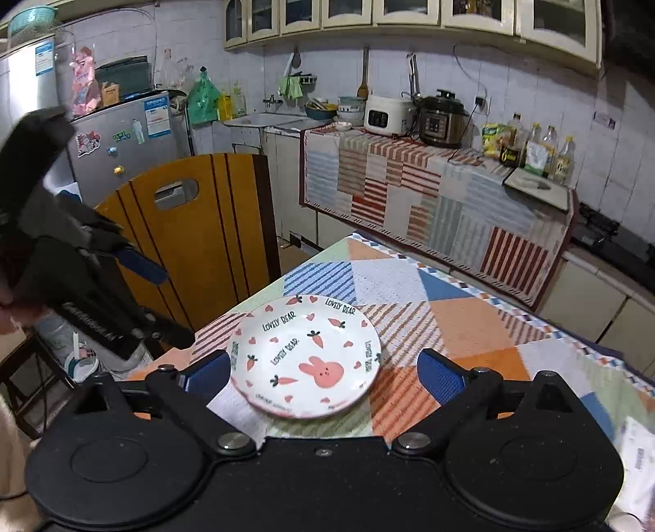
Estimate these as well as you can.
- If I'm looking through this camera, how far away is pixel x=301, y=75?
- About 1.689 m from the camera.
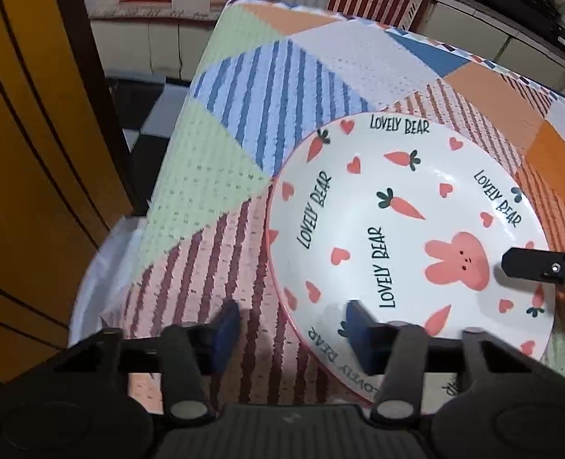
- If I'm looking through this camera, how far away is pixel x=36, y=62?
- About 0.240 m from the camera.
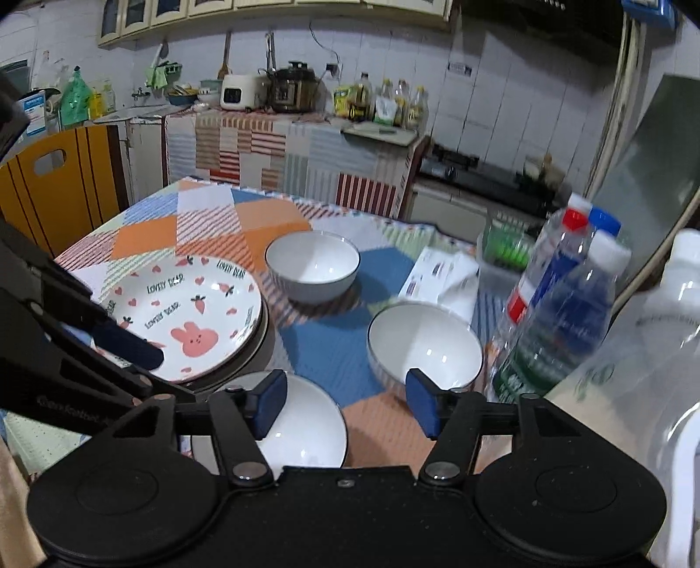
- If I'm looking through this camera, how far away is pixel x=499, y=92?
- About 1.207 m from the camera.
